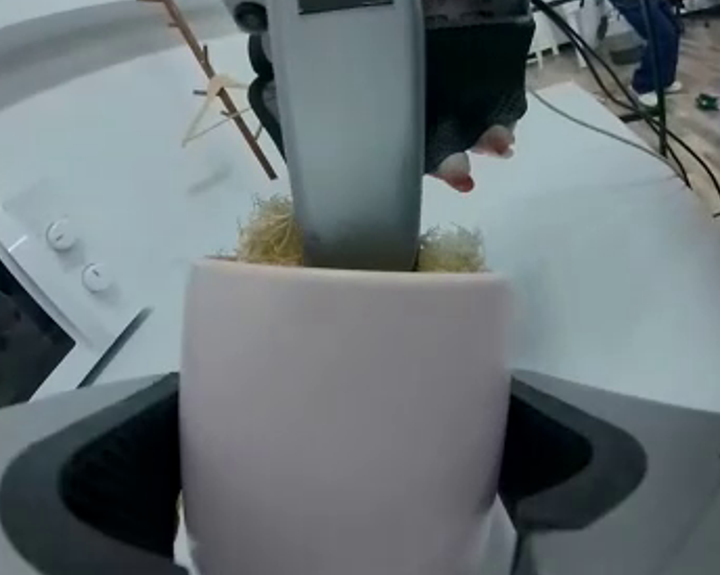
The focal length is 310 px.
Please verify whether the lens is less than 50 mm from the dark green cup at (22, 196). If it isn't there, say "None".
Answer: None
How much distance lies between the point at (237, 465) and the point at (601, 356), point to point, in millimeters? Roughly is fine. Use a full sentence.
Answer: Taking depth into account, the point at (237, 465) and the point at (601, 356) are 174 mm apart.
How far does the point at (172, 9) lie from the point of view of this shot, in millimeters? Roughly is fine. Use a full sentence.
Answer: The distance from the camera to the point at (172, 9) comes out to 666 mm.
